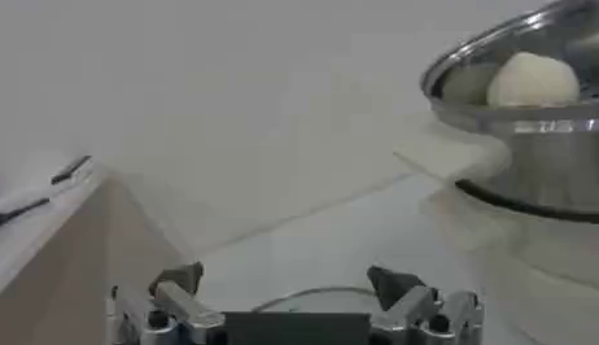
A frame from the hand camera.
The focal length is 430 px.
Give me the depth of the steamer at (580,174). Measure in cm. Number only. 24.7
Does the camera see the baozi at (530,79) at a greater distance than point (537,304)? yes
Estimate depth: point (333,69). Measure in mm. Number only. 639
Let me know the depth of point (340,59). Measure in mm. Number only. 635
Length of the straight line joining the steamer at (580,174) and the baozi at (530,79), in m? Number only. 0.180
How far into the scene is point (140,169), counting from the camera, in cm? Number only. 66.7
